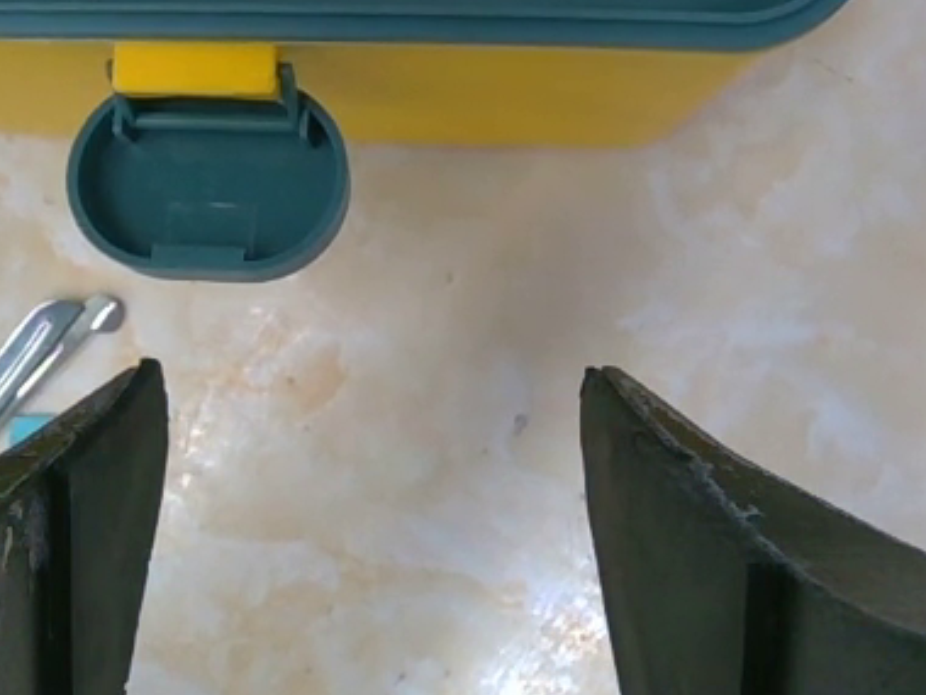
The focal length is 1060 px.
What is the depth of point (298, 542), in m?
0.289
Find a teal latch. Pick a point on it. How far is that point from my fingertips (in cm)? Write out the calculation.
Where the fingertips would meet: pixel (372, 389), depth ≈ 14.9 cm
Teal latch: pixel (208, 176), depth ≈ 18.2 cm
Forward = object depth - fingertip depth = 18.2 - 14.9 = 3.3 cm
Right of the fingertips ≈ -2.9 cm
Down from the fingertips ≈ -3.2 cm
Distance = √(forward² + right² + down²) = √(3.3² + (-2.9)² + (-3.2)²) = 5.4 cm
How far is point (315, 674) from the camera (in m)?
0.286
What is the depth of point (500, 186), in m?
0.292
